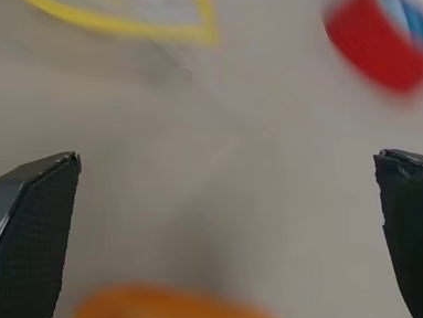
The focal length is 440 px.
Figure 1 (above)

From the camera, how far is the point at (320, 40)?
0.35 m
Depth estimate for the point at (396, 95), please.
0.36 m
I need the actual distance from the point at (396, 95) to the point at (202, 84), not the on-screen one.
0.20 m
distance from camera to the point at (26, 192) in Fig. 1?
0.07 m
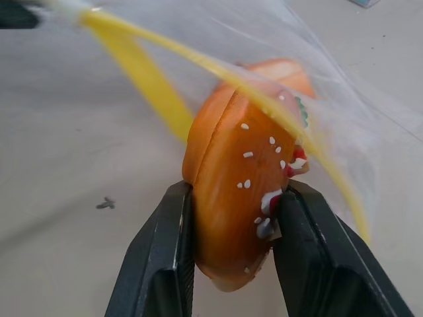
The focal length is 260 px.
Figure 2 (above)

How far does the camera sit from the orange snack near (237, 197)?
0.07 m
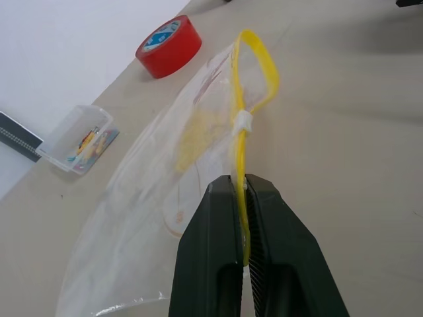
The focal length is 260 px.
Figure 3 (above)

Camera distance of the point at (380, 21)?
0.22 m
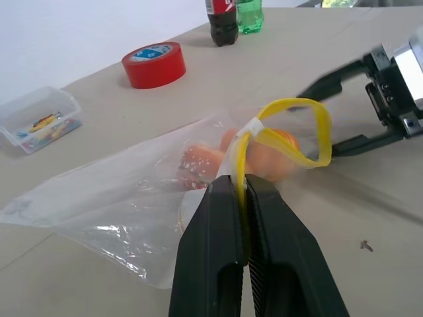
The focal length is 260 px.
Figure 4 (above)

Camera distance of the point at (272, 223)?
0.07 m
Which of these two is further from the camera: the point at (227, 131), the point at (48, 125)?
The point at (48, 125)
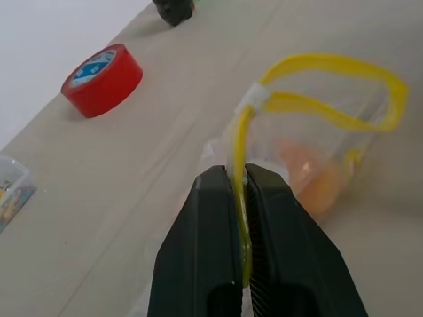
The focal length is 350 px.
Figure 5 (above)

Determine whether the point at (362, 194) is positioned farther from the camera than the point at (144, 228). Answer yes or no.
No
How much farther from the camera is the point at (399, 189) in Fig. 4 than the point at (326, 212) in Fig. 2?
0.12 m
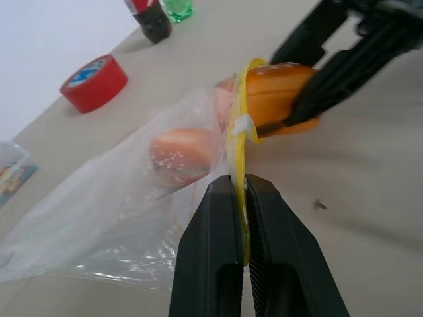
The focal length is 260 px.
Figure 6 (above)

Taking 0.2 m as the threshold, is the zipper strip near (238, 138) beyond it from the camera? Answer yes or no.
No
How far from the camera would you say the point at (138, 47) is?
0.56 m
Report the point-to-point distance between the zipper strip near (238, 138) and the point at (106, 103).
0.38 m
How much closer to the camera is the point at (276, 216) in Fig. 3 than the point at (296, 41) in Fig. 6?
0.11 m
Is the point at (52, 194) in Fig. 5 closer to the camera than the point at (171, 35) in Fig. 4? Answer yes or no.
Yes
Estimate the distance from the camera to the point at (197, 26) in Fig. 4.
0.70 m
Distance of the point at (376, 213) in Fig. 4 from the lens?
0.18 m
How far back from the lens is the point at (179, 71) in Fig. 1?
0.23 m
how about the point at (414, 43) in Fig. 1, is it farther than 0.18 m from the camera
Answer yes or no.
Yes
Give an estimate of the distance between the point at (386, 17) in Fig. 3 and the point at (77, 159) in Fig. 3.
0.38 m
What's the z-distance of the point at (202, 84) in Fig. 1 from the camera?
0.24 m
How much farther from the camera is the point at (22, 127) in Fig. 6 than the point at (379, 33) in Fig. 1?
0.20 m
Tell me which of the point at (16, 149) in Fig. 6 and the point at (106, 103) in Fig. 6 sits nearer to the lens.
The point at (16, 149) in Fig. 6
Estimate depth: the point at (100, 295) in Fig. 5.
0.23 m
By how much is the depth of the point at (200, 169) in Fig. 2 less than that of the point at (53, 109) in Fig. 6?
0.46 m
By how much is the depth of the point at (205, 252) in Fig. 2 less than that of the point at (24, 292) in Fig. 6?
0.14 m
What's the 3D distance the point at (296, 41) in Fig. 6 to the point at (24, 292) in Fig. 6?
0.29 m
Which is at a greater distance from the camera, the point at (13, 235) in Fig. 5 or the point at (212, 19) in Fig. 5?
The point at (212, 19) in Fig. 5
